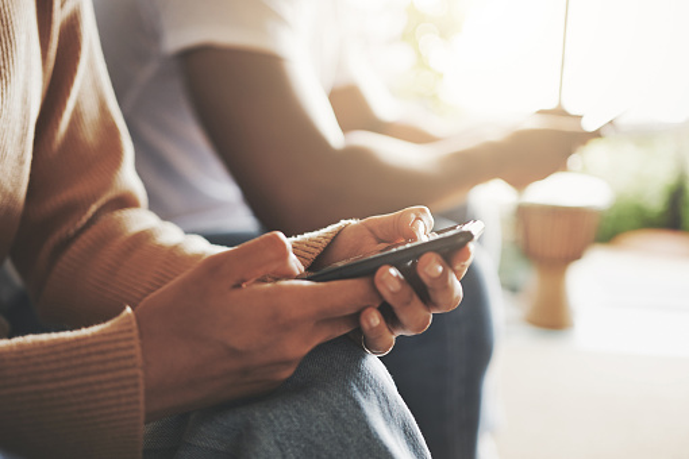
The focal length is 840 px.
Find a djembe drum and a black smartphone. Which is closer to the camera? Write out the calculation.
Djembe drum: at (557, 238), depth: about 228.1 cm
Black smartphone: at (404, 257), depth: about 68.6 cm
Compare the depths: 68.6 < 228.1
Closer to the camera: black smartphone
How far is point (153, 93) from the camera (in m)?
1.085
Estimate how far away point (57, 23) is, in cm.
85.0
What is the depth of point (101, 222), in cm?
85.3
